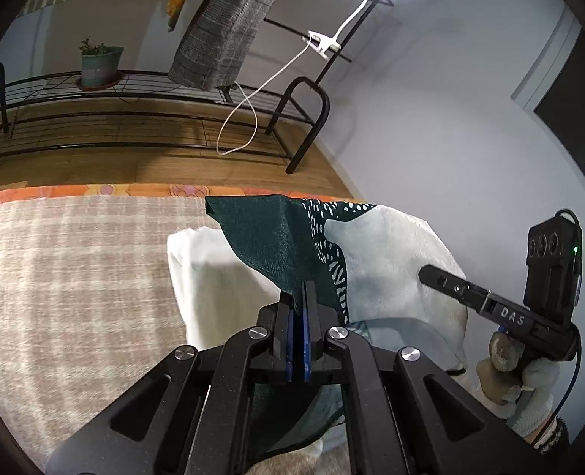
What is the depth value of the surface at (477, 107), in inches? Return JSON. -> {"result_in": 25.0}
Depth check: which is nearer the camera, the surface at (274, 312) or the surface at (362, 357)? Return JSON. -> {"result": "surface at (362, 357)"}
What depth would a depth sensor at the camera report for the surface at (470, 295), in inches? Return JSON. -> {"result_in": 6.1}
Is the surface at (381, 118) nearer to the camera than the surface at (252, 377), or the other way round? Return JSON. -> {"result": "surface at (252, 377)"}
From this vantage point, how far off is the surface at (106, 275), in inches? Return JSON. -> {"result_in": 6.0}
